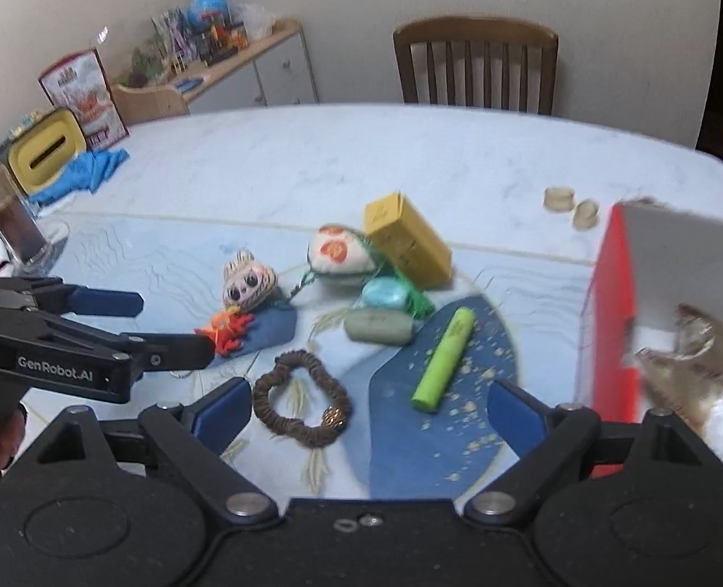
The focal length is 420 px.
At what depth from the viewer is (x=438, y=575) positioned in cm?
4.3

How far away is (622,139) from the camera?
462 mm

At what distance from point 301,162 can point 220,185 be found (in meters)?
0.113

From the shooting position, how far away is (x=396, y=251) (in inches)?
12.30

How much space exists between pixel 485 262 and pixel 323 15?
3.733 feet

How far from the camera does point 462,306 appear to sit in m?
0.324

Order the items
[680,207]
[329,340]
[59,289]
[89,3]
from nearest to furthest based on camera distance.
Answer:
[59,289] < [329,340] < [680,207] < [89,3]

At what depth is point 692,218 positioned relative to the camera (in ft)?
0.654

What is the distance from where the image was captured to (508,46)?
95.8cm

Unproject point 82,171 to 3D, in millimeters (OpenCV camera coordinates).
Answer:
(-518, -223, 623)

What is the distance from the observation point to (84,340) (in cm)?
15.7

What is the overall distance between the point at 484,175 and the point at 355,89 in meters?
0.999

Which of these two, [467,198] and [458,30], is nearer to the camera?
[467,198]

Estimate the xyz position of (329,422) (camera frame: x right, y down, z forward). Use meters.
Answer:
(-0.021, 0.084, 0.265)

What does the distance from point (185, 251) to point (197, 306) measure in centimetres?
9.6

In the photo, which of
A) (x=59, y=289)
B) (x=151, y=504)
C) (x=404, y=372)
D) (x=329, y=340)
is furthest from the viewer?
(x=329, y=340)

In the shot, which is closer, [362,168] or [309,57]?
[362,168]

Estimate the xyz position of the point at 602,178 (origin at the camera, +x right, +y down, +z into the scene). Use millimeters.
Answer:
(276, -131, 408)

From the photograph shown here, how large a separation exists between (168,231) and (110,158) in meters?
0.338

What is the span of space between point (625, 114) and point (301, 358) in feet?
4.092

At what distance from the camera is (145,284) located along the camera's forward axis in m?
0.411

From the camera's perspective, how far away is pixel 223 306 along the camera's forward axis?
0.368m

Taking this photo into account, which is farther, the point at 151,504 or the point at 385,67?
the point at 385,67
